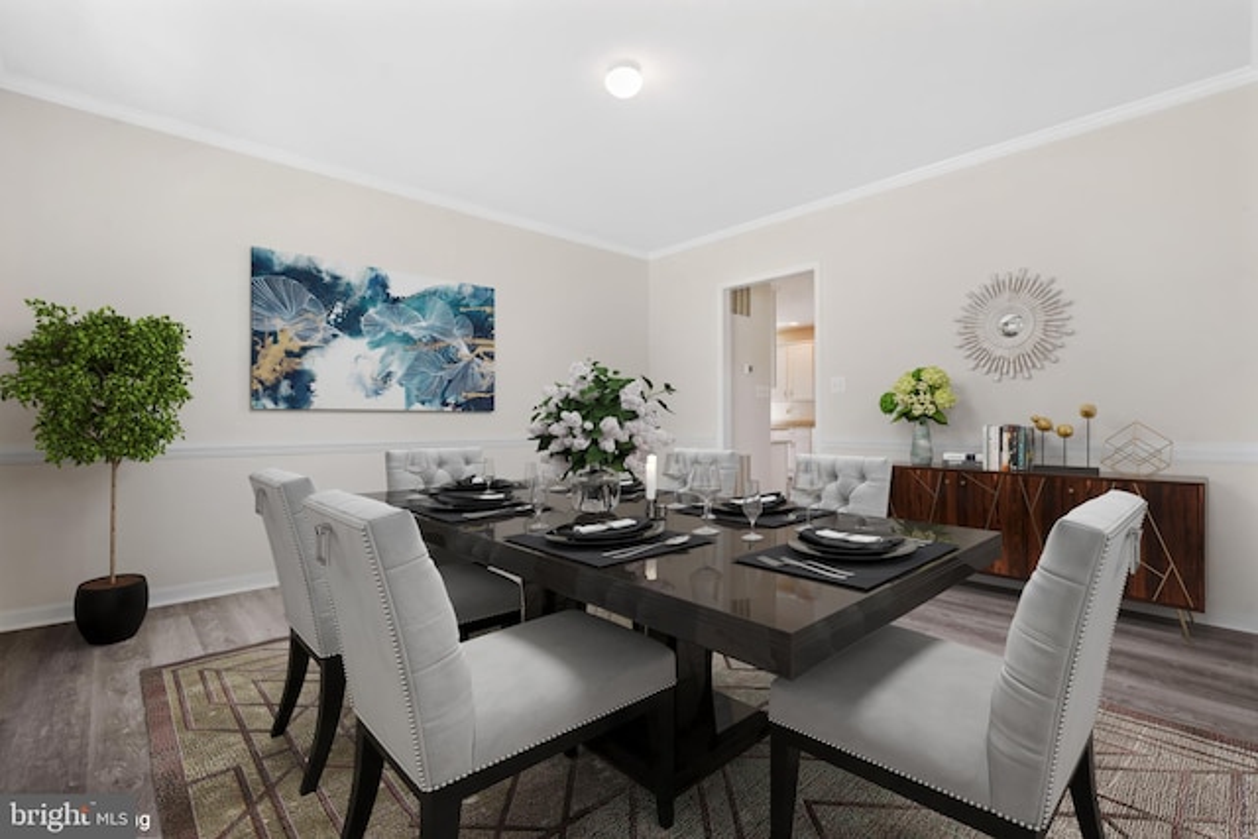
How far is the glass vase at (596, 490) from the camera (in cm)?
195.2
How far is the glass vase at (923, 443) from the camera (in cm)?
356.2
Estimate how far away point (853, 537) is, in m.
1.45
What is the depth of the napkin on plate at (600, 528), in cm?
157.4
